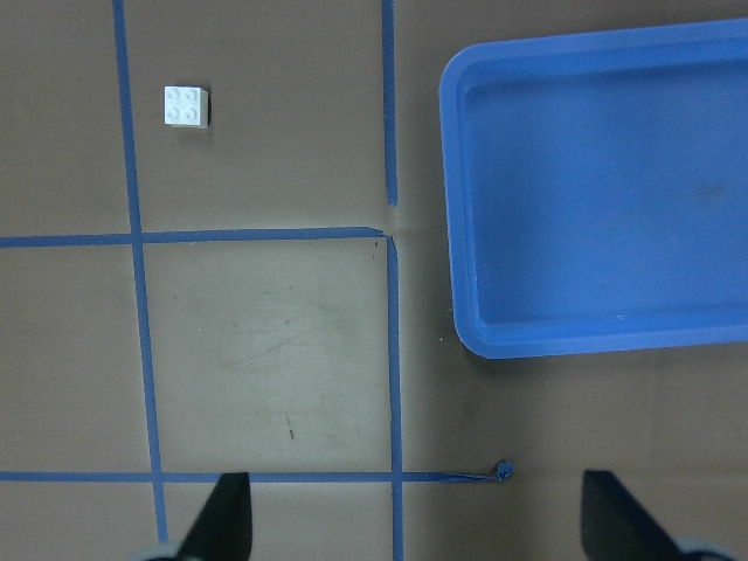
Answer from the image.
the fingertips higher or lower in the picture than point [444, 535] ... Higher.
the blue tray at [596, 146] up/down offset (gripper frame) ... 0.143 metres up.
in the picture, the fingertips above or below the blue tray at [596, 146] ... Below.
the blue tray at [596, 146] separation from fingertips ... 0.402 metres.
